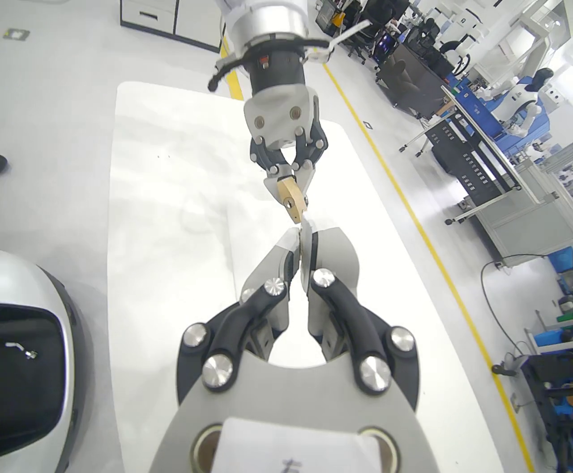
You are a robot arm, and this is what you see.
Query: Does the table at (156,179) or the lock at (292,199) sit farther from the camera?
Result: The table, by depth.
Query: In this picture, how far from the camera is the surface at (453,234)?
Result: About 2.34 m from the camera.
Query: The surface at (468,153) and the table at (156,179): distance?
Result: I get 3.06 m.
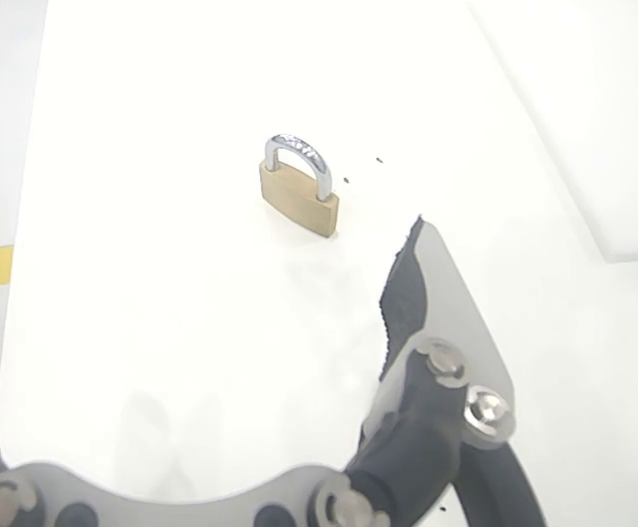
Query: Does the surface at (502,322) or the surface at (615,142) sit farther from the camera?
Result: The surface at (615,142), by depth.
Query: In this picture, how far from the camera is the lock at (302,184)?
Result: About 0.26 m from the camera.
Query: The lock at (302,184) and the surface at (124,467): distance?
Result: I get 0.17 m.
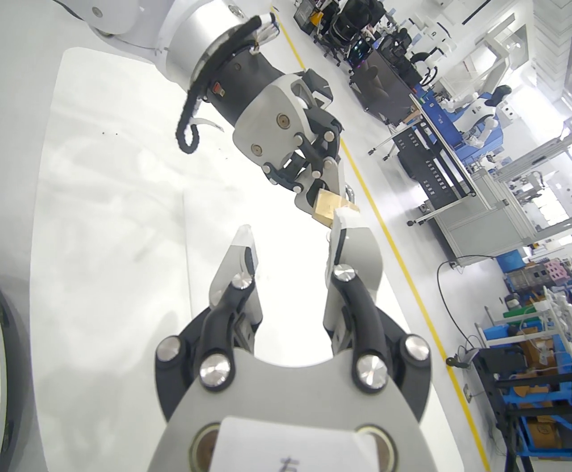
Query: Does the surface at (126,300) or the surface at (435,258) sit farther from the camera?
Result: The surface at (435,258), by depth.
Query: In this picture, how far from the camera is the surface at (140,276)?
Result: About 0.25 m from the camera.
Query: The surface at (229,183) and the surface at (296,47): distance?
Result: I get 4.06 m.
